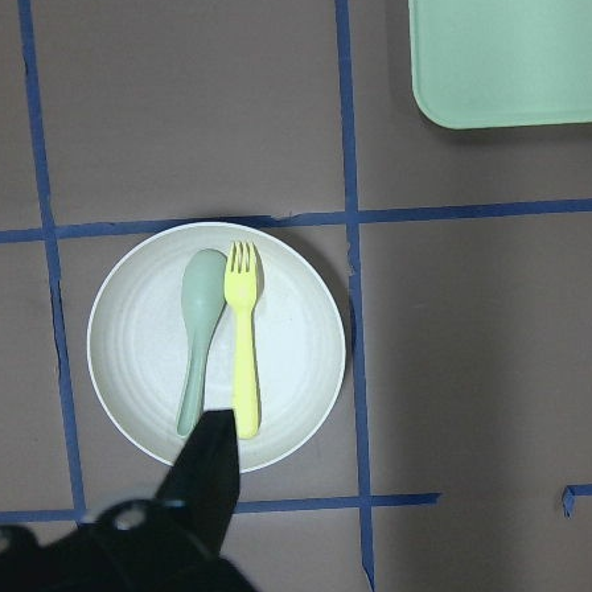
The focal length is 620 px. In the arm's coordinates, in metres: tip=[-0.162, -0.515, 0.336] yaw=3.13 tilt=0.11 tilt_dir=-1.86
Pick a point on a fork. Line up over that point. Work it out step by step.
Fork: pixel (241, 272)
Spot straight below the gripper: (388, 280)
Gap right in the image ~ -0.113 m
Gap up in the image ~ 0.010 m
Image right, in the arm's axes = (cos(yaw), sin(yaw)) = (cos(3.13), sin(3.13)) = (-1.000, 0.012)
Image up, in the arm's axes = (-sin(yaw), cos(yaw)) = (-0.012, -1.000)
Move = gap right * image right + gap up * image up = -0.113 * (-1.000, 0.012) + 0.010 * (-0.012, -1.000) = (0.113, -0.011) m
Target = tip + move = (-0.162, -0.515) + (0.113, -0.011) = (-0.049, -0.526) m
Distance to move = sqrt(0.113**2 + (-0.011)**2) = 0.114 m
Lined up before moving (within 0.02 m)? 0.114 >= 0.02, so no
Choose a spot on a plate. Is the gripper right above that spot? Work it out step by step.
Plate: pixel (135, 329)
Spot straight below the gripper: (388, 280)
Gap right in the image ~ -0.203 m
Gap up in the image ~ -0.036 m
Image right, in the arm's axes = (cos(yaw), sin(yaw)) = (cos(3.13), sin(3.13)) = (-1.000, 0.012)
Image up, in the arm's axes = (-sin(yaw), cos(yaw)) = (-0.012, -1.000)
Move = gap right * image right + gap up * image up = -0.203 * (-1.000, 0.012) + (-0.036) * (-0.012, -1.000) = (0.203, 0.034) m
Target = tip + move = (-0.162, -0.515) + (0.203, 0.034) = (0.041, -0.481) m
Distance to move = sqrt(0.203**2 + 0.034**2) = 0.206 m
Lined up (within 0.02 m)? 0.206 >= 0.02, so no
